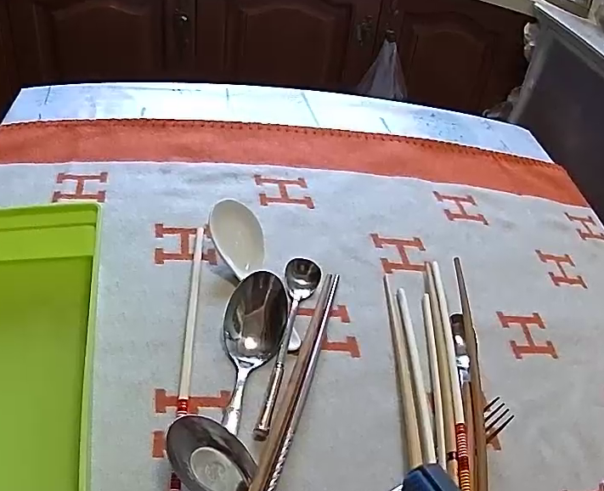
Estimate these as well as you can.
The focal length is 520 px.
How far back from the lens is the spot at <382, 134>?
56.6 centimetres
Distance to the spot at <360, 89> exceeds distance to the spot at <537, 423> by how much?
77.2 centimetres
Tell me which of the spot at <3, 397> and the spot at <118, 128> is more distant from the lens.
the spot at <118, 128>
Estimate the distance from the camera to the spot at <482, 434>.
29.9 centimetres
